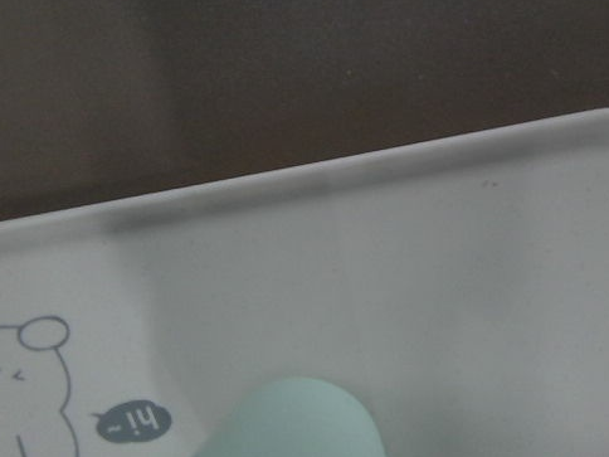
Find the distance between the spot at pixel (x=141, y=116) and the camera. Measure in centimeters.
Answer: 20.0 centimeters
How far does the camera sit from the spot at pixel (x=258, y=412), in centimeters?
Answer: 17.3 centimeters
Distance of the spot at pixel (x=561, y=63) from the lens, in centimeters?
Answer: 18.1 centimeters
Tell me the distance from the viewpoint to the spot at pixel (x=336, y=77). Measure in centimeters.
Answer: 19.0 centimeters
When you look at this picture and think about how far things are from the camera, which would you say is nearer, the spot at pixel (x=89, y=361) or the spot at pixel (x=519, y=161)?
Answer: The spot at pixel (x=519, y=161)
